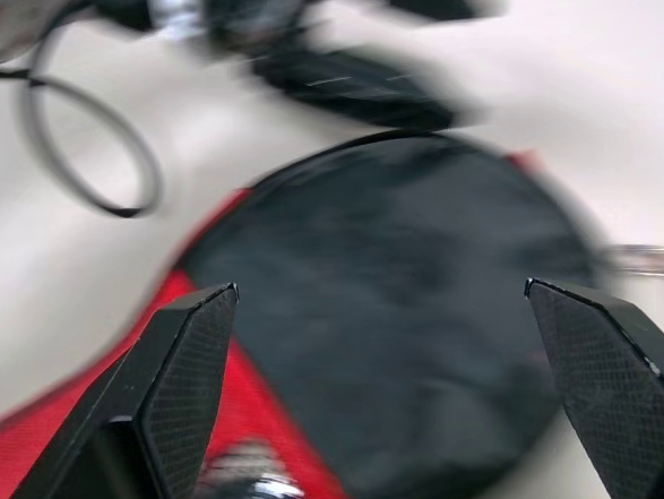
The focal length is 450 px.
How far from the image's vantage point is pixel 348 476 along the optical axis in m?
0.16

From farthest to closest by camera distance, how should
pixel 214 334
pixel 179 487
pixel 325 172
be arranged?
pixel 325 172 → pixel 214 334 → pixel 179 487

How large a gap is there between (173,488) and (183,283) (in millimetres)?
158

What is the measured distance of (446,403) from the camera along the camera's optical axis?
16.6 centimetres

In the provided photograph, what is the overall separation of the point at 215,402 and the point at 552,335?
7.1 centimetres

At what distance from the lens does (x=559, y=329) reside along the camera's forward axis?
90 millimetres

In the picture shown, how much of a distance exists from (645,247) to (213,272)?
0.20m

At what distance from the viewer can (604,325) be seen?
2.93 inches

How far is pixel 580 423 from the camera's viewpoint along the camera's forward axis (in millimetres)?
80

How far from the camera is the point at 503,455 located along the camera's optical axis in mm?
152

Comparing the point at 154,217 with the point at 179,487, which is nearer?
the point at 179,487

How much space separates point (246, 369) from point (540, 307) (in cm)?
12.1

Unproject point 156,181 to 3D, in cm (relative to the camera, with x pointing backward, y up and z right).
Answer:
(-26.0, 3.9, -10.2)

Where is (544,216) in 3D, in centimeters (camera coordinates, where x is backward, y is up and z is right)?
(-20.4, 1.5, 9.8)

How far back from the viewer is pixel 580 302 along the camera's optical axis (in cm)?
8.2

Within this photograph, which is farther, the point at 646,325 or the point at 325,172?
the point at 325,172

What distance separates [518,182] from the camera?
216mm

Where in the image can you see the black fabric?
[373,337]
